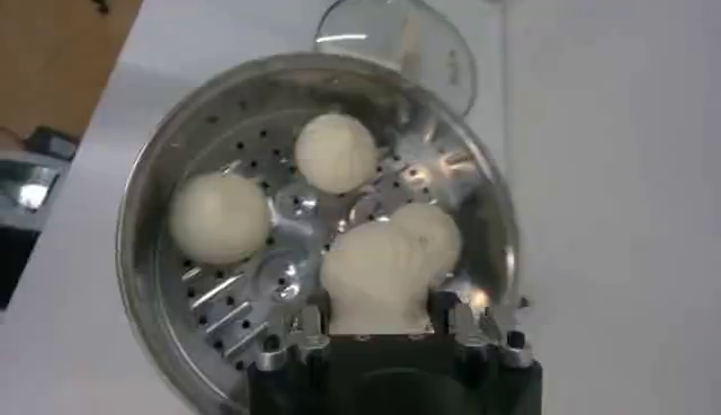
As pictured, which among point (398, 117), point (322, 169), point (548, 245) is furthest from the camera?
point (548, 245)

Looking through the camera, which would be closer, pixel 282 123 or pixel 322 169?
pixel 322 169

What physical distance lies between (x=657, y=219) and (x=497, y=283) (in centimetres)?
51.5

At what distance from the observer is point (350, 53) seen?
1.954 feet

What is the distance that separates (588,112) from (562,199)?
0.668ft

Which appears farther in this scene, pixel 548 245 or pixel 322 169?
pixel 548 245

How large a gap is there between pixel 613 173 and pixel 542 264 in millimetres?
243

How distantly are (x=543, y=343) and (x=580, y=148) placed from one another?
1.150ft

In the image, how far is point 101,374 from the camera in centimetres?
38.2

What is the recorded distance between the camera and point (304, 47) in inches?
22.93

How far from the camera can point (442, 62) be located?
631 mm

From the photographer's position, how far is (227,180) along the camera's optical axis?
28.6 cm

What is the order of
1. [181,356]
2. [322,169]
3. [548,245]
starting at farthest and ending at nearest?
[548,245] → [322,169] → [181,356]

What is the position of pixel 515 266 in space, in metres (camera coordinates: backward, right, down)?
(-0.288, 0.120, 0.042)

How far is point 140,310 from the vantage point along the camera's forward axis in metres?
0.222

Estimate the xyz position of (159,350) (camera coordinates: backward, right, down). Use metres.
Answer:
(-0.220, -0.123, 0.083)

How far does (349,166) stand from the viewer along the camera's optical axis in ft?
1.059

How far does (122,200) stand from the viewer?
233mm

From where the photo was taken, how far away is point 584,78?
69.9 centimetres

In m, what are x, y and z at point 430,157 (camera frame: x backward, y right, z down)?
(-0.362, 0.067, -0.055)

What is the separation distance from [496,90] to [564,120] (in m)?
0.136

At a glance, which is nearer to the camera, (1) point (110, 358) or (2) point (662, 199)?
(1) point (110, 358)

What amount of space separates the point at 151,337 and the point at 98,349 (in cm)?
24.3
